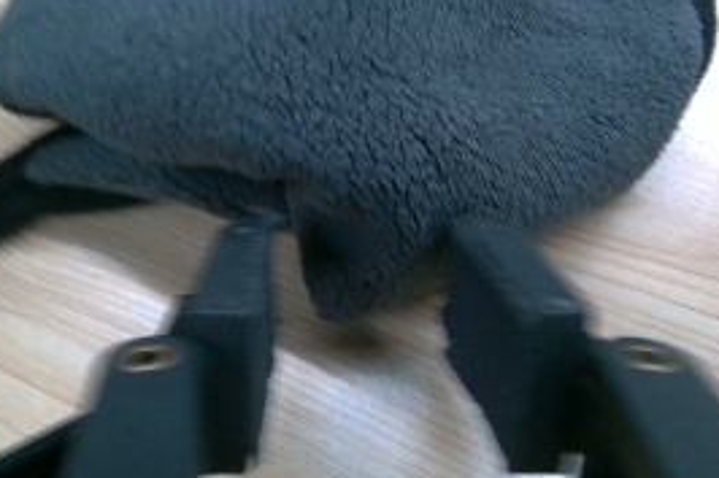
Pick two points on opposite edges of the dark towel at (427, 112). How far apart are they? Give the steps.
True size ≈ 13.7 cm
Opposite edges: (20, 112), (682, 112)
Size in pixels = 682 - 20 = 662 px
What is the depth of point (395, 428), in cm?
12.0
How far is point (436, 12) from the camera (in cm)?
11.5
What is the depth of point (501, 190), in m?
0.093
